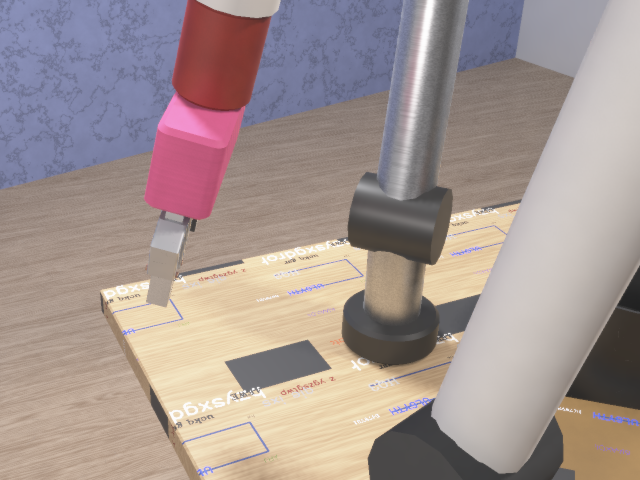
(1) The spot at pixel 580,44 farther than the spot at pixel 628,457 by? (Unit: centimeters)
Solution: The gap is 326.2 cm.
(2) What depth does the camera see the spot at pixel 449,35 at? (Unit: centimeters)
Solution: It's roughly 76.9 cm from the lens.
(3) Give me the depth of the spot at pixel 29,389. (Unit: centimeters)
Solution: It's 198.7 cm away.
(4) For this image, determine the depth of the spot at pixel 416,300. (Unit: centimeters)
Solution: The spot at pixel 416,300 sits about 86.6 cm away.
(5) Which one is deeper in the image, the spot at pixel 352,283 or the spot at pixel 68,377?
Solution: It's the spot at pixel 68,377.
